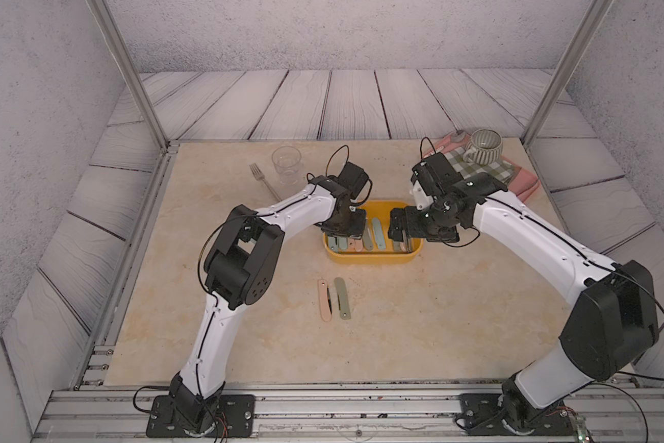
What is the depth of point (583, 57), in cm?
100.5
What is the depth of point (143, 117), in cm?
115.3
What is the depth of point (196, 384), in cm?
62.8
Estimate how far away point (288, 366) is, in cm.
81.4
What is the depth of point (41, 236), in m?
0.740
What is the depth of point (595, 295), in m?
0.434
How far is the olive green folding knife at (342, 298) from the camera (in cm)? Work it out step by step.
Real size: about 9.8 cm
Edges: (338, 277), (346, 319)
Apparent size = sqrt((346 - 338)^2 + (319 - 277)^2) = 43 px
Focal length: about 390 px
Depth = focal length * real size / apparent size = 390 * 9.8 / 43 = 88.9 cm
